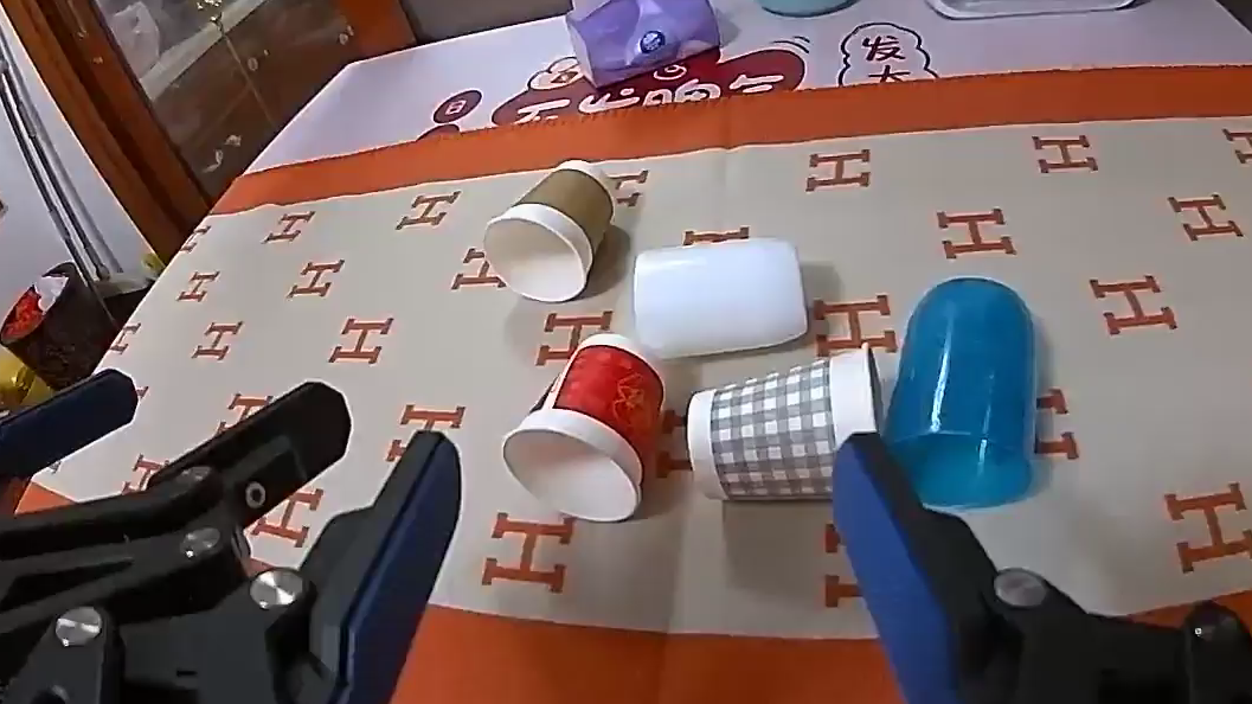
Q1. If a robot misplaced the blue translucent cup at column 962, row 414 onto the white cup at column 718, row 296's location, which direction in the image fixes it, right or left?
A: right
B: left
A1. A

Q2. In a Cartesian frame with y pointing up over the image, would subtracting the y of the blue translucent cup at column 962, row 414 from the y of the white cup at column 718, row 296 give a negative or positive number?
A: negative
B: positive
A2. B

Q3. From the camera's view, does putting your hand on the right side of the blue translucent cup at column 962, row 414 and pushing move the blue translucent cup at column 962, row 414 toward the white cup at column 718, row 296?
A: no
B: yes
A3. B

